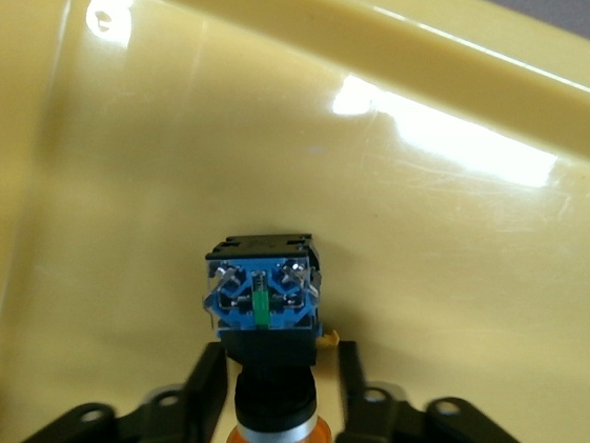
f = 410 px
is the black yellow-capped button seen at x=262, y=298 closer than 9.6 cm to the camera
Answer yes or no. no
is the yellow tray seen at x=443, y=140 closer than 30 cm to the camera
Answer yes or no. yes
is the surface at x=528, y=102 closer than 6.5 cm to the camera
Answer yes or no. no
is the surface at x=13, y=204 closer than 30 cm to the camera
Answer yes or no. yes
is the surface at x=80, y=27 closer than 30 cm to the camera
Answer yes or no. yes
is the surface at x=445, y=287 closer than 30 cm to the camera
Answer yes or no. yes
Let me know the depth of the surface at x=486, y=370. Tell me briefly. Around 15.6 cm.
